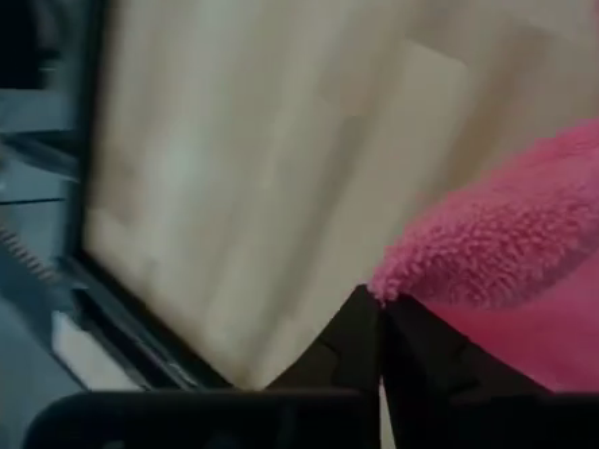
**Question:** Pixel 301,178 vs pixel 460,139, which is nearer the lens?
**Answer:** Pixel 460,139.

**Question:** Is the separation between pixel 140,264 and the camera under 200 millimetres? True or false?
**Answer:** False.

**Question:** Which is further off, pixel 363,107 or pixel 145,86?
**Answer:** Pixel 145,86.

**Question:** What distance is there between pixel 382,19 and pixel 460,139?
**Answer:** 78 millimetres.

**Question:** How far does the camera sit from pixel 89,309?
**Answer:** 457 millimetres.

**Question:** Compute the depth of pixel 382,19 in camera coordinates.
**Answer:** 234 millimetres.

